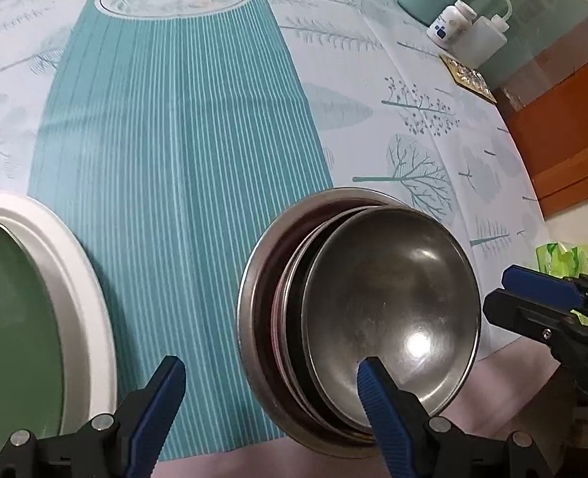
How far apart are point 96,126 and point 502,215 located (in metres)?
0.420

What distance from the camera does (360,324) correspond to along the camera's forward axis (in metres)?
0.135

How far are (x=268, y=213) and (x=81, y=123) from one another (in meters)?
0.165

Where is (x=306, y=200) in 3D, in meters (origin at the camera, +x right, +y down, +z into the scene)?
(0.007, -0.020, 0.160)

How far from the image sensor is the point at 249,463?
0.151m

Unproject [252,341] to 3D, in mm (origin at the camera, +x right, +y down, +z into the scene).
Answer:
(-18, 44, 126)

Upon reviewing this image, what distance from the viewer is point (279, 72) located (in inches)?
10.15

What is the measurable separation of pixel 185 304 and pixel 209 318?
17mm

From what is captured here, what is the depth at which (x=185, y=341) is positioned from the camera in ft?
0.541

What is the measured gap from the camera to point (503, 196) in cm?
32.3

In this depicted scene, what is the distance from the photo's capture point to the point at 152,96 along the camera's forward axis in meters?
0.210

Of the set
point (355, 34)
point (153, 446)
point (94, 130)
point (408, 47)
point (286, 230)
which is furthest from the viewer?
point (408, 47)

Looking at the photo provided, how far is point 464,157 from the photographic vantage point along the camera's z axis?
312 mm

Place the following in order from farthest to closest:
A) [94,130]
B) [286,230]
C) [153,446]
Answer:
[94,130]
[286,230]
[153,446]

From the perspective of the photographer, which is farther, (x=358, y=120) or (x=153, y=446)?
(x=358, y=120)

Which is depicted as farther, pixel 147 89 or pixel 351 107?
pixel 351 107

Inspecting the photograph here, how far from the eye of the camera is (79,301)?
0.135 m

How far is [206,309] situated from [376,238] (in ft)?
0.345

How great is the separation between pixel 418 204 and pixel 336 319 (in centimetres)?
17.2

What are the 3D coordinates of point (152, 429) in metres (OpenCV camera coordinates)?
(-0.040, 0.054, 0.069)

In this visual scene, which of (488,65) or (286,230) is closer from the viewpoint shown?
(286,230)

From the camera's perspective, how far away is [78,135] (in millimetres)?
181

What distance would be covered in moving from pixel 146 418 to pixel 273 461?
0.130 metres
